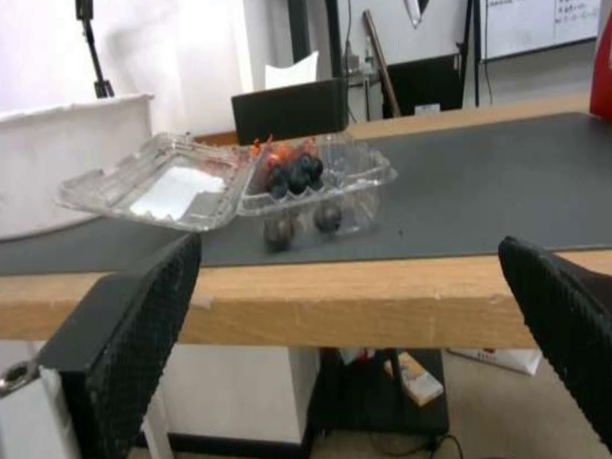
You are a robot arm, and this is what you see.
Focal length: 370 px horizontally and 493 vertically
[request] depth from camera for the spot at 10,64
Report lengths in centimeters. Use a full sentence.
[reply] Relative to the camera, the spot at 10,64 sits at a depth of 105.2cm.
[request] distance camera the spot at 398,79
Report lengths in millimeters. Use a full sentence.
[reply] Seen from the camera, the spot at 398,79 lies at a depth of 2561mm.
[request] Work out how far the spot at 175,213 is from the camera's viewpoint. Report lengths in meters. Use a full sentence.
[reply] The z-distance from the camera to the spot at 175,213 is 0.237m.
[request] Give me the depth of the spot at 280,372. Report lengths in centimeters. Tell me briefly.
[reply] From the lens, the spot at 280,372 is about 105.3cm away.
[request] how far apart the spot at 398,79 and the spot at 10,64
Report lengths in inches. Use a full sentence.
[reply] The estimated distance from the spot at 10,64 to the spot at 398,79 is 85.6in.
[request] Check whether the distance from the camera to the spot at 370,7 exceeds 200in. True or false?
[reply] false
